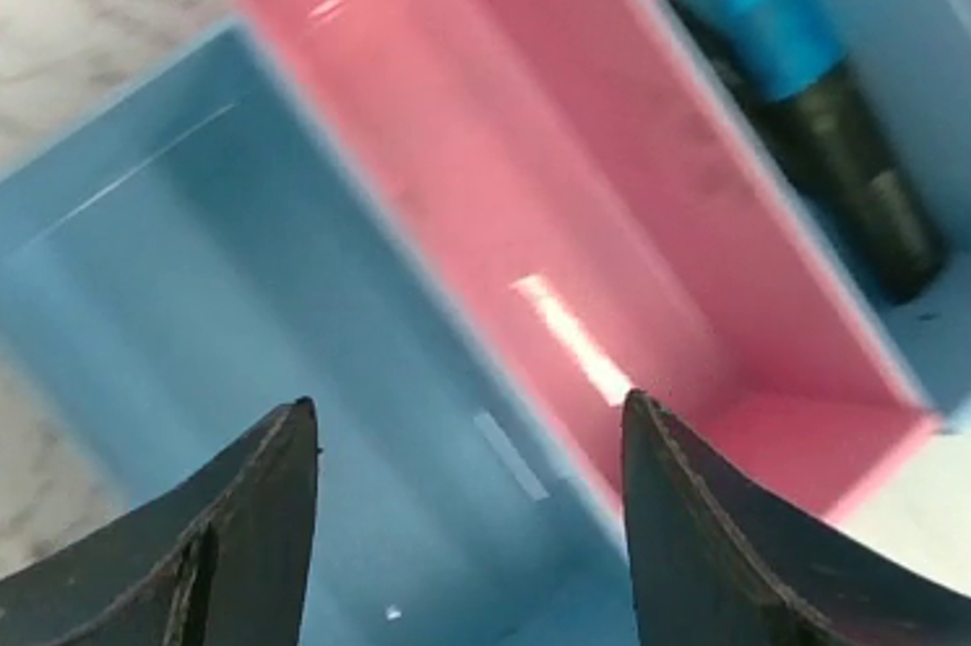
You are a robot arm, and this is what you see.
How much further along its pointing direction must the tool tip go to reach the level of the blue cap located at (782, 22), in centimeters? Approx. 15.3 cm
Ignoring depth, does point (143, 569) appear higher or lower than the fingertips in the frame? Lower
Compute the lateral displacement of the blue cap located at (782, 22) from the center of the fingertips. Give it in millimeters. Right 85 mm
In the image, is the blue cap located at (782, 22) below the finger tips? No
